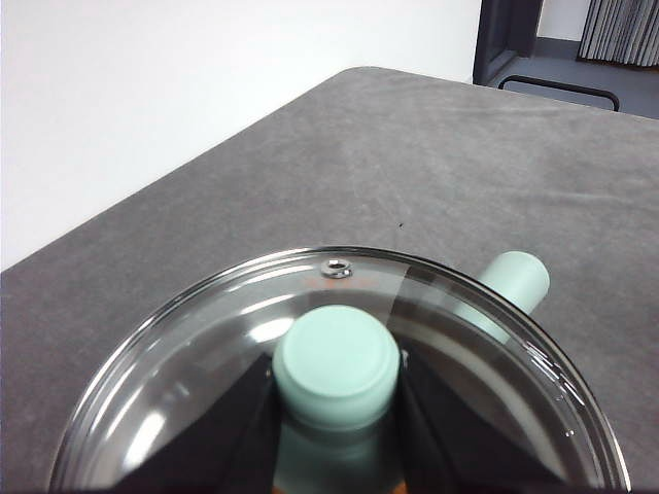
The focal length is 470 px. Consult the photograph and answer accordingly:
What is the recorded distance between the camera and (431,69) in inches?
44.32

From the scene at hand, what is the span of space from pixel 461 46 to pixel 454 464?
133.8cm

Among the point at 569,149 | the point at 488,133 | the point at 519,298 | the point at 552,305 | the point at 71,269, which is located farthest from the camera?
the point at 488,133

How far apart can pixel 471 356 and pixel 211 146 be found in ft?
1.72

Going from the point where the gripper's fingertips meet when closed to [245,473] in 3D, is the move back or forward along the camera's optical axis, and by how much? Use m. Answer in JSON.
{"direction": "back", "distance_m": 0.040}

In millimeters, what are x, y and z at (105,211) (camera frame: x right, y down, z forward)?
(-253, -39, 513)

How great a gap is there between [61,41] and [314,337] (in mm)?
448

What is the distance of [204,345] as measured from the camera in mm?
175

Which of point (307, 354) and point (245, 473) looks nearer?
point (245, 473)

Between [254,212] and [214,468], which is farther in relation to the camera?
[254,212]

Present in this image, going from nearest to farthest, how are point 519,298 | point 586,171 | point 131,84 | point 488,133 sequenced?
1. point 519,298
2. point 131,84
3. point 586,171
4. point 488,133

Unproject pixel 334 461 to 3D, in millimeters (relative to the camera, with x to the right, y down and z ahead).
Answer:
(-1, 50, 109)

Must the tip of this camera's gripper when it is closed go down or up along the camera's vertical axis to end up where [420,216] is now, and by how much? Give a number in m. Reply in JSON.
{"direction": "up", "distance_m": 0.062}

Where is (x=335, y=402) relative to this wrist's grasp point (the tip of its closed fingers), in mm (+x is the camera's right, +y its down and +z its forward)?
(-1, 4, -22)

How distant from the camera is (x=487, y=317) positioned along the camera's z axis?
0.570 feet

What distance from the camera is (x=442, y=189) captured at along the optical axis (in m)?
0.52

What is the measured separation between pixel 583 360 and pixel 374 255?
0.23 metres

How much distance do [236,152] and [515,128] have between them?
36.9 centimetres

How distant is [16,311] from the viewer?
1.326 feet

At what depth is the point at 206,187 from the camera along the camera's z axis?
0.54 meters

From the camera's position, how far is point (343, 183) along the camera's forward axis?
0.54 meters

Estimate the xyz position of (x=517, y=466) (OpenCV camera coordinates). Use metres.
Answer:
(0.027, 0.033, 0.070)

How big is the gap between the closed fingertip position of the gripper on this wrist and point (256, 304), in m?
0.07

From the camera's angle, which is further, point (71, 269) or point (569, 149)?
point (569, 149)

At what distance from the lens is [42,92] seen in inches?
16.76

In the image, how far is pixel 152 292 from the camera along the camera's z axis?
414 mm

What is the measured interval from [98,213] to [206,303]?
0.40 m
